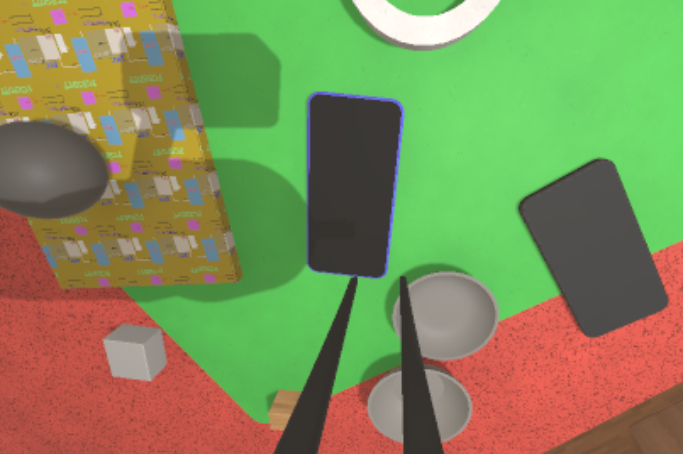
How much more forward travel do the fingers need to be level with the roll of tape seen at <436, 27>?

9.2 cm.

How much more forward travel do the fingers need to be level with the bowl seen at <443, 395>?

12.3 cm.

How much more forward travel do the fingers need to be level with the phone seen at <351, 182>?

11.4 cm.

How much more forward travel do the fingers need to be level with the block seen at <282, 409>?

11.0 cm.

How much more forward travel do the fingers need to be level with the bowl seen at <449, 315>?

12.0 cm.

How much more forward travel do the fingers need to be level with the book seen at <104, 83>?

11.3 cm.

